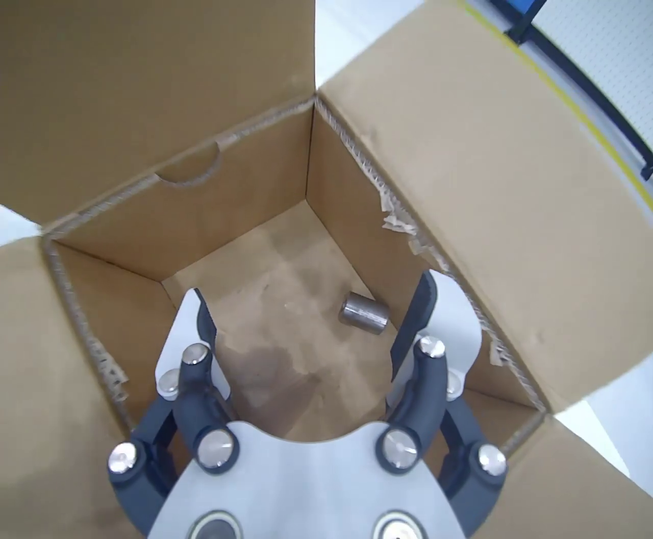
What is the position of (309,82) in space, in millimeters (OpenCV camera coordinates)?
(-3, -153, 183)

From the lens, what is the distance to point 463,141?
16.8 centimetres

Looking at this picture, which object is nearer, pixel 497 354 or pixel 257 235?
pixel 497 354

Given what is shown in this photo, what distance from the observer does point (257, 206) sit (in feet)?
0.96

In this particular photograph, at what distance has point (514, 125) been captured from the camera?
0.16 m

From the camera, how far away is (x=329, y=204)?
0.943 ft

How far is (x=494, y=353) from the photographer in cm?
17.8

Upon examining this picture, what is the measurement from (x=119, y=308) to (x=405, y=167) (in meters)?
0.25

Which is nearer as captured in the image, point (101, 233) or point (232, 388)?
point (101, 233)

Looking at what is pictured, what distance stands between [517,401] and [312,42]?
301 mm

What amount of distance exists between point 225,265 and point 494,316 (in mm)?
290

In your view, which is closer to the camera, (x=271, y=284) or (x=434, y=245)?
(x=434, y=245)

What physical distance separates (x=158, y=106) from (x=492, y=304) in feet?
0.83

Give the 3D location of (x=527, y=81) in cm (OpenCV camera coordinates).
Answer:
(15.1, -13.9, 15.2)

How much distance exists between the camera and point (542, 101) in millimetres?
151

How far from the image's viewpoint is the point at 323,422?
29.5 centimetres

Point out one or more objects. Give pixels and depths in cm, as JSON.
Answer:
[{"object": "box", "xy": [229, 215], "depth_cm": 27.5}, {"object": "small grey metal cylinder", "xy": [363, 313], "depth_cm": 28.5}]

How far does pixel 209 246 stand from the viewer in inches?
12.06
